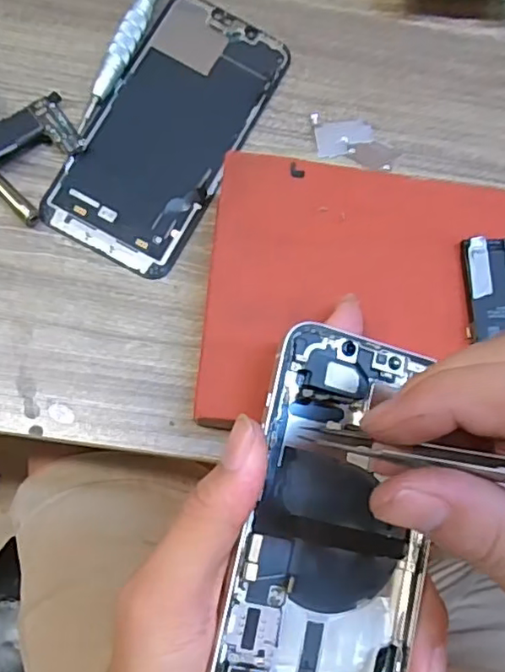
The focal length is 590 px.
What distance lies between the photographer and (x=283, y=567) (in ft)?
0.659

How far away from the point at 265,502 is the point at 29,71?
24.0cm

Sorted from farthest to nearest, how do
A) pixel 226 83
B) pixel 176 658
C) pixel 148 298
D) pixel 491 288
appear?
pixel 226 83
pixel 148 298
pixel 491 288
pixel 176 658

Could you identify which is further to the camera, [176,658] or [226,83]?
[226,83]

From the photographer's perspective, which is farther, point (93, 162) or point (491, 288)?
point (93, 162)

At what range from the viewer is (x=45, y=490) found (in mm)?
419

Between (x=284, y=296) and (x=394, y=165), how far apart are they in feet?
0.373

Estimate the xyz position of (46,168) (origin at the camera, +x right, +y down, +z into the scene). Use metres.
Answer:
(-0.099, -0.079, 0.290)

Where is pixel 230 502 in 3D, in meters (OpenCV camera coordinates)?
(-0.007, 0.055, 0.189)

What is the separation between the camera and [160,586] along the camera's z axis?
18.6 centimetres

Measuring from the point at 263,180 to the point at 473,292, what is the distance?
9.9 cm

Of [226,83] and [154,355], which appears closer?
[154,355]

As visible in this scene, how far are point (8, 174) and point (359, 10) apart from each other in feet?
0.661

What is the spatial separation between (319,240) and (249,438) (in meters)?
0.099

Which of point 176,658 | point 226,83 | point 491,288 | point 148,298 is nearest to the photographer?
point 176,658

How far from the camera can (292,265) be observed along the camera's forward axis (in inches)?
9.83

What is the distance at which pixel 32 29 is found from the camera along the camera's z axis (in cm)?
30.8

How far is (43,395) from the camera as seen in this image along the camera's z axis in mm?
263

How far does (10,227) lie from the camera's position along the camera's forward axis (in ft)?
0.921

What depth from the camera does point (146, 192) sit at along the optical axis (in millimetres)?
291

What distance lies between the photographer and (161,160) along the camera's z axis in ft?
0.973

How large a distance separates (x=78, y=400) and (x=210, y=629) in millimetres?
123

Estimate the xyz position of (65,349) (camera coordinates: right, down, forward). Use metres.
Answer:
(-0.086, 0.007, 0.270)
